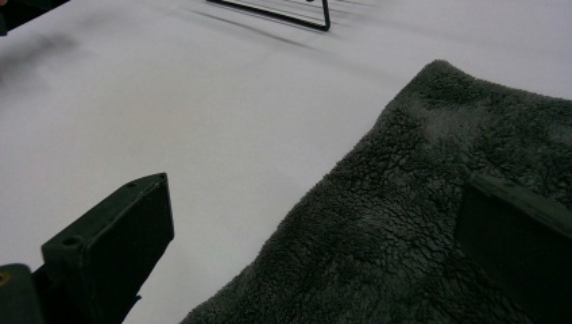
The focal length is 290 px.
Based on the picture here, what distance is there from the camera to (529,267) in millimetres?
65

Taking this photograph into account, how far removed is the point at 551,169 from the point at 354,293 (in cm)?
9.7

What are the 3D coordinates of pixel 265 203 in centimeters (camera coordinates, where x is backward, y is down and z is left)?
(-16.4, 2.3, 1.1)

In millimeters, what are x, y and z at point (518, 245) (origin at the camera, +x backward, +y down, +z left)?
(-67, 19, -54)

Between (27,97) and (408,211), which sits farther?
(27,97)

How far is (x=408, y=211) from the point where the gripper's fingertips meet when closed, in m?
0.048

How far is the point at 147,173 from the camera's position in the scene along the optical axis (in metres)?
0.200

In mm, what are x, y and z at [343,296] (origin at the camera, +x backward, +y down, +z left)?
(-112, 52, -22)

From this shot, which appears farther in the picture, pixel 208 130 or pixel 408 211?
pixel 208 130

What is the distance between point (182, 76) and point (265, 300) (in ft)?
0.739

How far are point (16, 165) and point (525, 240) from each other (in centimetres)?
32.8

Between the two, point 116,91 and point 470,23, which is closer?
point 470,23

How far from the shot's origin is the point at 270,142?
19.1 cm

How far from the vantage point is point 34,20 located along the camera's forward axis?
1.568 ft

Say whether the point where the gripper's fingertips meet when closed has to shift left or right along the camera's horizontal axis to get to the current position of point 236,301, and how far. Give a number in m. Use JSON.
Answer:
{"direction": "left", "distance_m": 0.027}

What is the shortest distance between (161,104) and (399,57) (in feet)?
0.636

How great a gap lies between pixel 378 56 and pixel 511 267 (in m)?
0.185

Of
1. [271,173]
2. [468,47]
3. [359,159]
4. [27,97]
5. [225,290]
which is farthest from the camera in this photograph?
[27,97]

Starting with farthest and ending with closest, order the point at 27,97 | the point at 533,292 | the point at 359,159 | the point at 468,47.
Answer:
the point at 27,97 > the point at 468,47 > the point at 359,159 > the point at 533,292

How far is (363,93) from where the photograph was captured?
0.654ft

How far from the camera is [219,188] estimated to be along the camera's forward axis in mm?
178

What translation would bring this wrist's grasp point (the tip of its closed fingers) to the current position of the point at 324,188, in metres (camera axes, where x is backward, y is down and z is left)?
(-0.027, 0.006, -0.010)

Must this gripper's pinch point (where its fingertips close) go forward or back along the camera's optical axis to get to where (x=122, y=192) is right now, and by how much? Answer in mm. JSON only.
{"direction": "back", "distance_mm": 36}

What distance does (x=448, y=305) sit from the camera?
99 mm

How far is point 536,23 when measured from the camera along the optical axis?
0.663 feet

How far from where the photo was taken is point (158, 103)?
25.0cm

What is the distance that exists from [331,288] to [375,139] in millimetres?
76
